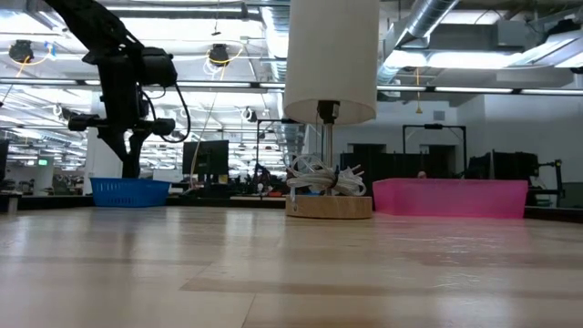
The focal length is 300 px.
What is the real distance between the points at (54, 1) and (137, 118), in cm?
21.5
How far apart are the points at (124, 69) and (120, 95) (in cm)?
4.6
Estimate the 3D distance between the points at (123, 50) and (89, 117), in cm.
14.2
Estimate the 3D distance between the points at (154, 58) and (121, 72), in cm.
7.5
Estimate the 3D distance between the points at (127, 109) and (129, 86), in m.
0.044
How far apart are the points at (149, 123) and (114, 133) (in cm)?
8.0
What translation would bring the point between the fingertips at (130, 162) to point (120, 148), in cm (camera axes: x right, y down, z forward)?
-0.6, -2.7, -2.6
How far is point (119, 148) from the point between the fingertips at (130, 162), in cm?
4.0
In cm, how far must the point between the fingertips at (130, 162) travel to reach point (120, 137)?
5.7
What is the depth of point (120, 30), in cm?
51.6
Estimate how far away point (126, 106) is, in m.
0.549
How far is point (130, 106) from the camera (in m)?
0.556
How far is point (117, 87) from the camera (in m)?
0.529
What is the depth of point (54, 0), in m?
0.470
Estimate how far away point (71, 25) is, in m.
0.502
